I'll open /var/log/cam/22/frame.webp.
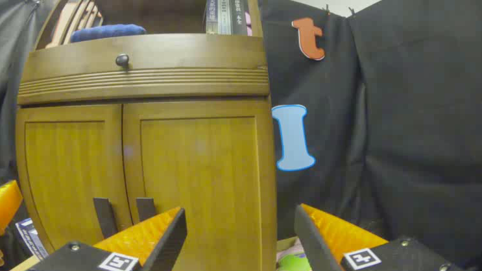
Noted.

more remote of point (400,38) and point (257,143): point (400,38)
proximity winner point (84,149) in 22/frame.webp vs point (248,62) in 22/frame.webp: point (84,149) in 22/frame.webp
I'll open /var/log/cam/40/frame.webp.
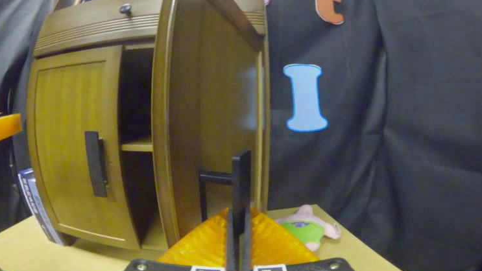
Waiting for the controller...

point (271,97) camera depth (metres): 0.781
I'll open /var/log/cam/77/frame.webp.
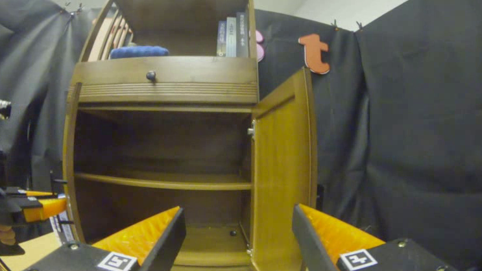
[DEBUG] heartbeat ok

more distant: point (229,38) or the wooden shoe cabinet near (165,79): point (229,38)
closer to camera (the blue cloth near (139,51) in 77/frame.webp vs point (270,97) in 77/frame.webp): point (270,97) in 77/frame.webp
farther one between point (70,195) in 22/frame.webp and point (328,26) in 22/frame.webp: point (328,26) in 22/frame.webp
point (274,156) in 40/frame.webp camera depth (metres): 0.805
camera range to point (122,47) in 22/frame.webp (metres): 0.328
